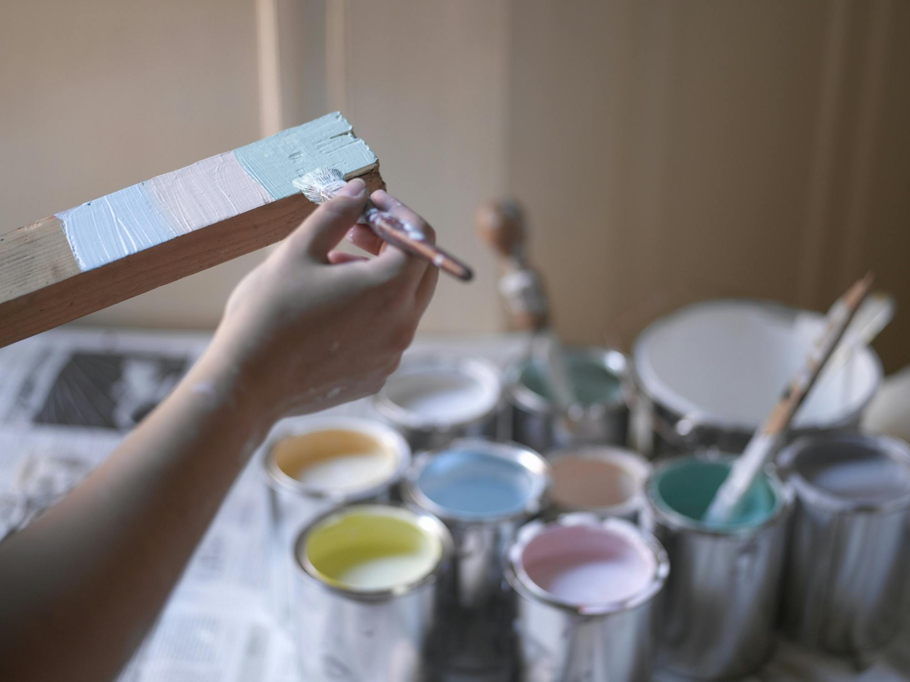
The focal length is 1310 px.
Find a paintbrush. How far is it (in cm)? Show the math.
Pixel: (784, 407)
Edge pixels: (713, 523), (870, 272)
Size in pixels = √((870 - 713)² + (523 - 272)²) = 296 px
Real size ≈ 17.9 cm
Distance from the camera = focal length × real size / size in pixels = 1310 × 17.9 / 296 = 79.2 cm
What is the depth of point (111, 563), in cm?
55.9
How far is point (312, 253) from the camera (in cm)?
61.2
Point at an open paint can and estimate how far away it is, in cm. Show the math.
Pixel: (736, 376)
Edge pixels: (638, 383), (880, 365)
Size in pixels = √((880 - 638)² + (383 - 365)²) = 243 px
Real size ≈ 18.0 cm
Distance from the camera = focal length × real size / size in pixels = 1310 × 18.0 / 243 = 97.0 cm
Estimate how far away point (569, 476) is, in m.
0.905
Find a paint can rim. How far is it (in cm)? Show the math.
Pixel: (703, 416)
Edge pixels: (632, 363), (880, 378)
Size in pixels = √((880 - 632)² + (378 - 363)²) = 248 px
Real size ≈ 17.3 cm
Distance from the camera = focal length × real size / size in pixels = 1310 × 17.3 / 248 = 91.4 cm
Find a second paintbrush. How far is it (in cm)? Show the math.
Pixel: (382, 223)
Edge pixels: (304, 175), (471, 276)
Size in pixels = √((471 - 304)² + (276 - 175)²) = 195 px
Real size ≈ 9.1 cm
Distance from the camera = focal length × real size / size in pixels = 1310 × 9.1 / 195 = 61.1 cm
